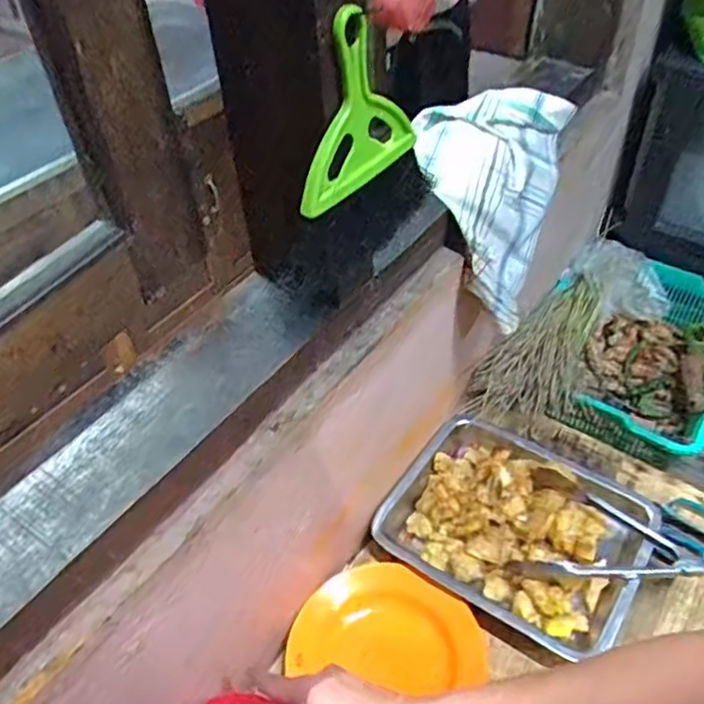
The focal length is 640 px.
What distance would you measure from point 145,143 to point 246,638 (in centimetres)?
46.6

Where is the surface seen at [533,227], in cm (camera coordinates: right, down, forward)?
(21.6, -14.9, 76.4)

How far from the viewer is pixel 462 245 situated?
0.707 m

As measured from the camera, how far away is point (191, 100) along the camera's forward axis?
1.790 feet

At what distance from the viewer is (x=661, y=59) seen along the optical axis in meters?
1.029

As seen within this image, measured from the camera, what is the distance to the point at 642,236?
119.9 centimetres

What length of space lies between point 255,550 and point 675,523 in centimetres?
56.1

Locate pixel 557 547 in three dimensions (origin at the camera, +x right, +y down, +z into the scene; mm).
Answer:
(258, 245, 793)

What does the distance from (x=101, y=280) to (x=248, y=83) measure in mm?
204

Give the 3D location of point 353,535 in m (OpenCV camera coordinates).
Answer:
(0.002, 0.237, 0.821)

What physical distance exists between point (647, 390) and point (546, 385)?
219 mm

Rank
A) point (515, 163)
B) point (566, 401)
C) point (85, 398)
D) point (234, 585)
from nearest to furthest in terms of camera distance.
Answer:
1. point (85, 398)
2. point (234, 585)
3. point (515, 163)
4. point (566, 401)

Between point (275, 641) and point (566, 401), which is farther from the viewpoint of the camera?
point (566, 401)

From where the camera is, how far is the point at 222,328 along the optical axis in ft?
1.859

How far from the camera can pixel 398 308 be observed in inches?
25.88

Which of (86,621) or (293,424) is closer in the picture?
(86,621)

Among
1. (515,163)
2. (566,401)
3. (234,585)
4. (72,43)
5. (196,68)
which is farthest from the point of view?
(566,401)

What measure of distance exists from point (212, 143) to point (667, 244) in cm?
93.2

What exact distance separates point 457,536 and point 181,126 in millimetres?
559

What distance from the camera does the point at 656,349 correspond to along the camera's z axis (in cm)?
112.8

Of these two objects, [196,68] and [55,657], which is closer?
[55,657]

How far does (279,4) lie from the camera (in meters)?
0.426

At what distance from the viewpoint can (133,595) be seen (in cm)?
45.3
